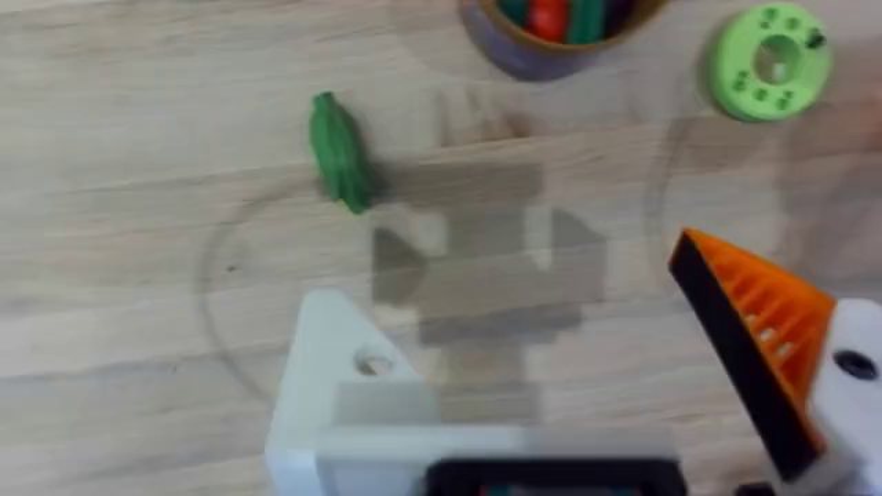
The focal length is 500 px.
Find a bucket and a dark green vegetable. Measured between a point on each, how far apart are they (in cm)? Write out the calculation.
Bucket: at (551, 28), depth ≈ 35.6 cm
Dark green vegetable: at (338, 149), depth ≈ 38.6 cm
Offset in the image plane ≈ 17.7 cm
Depth offset = 38.6 - 35.6 = 3.0 cm
Distance = √(offset in the image plane² + depth offset²) = √(17.7² + 3.0²) = 18.0 cm
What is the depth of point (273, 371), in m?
0.40
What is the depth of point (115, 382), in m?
0.40
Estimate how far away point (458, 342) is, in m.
0.41
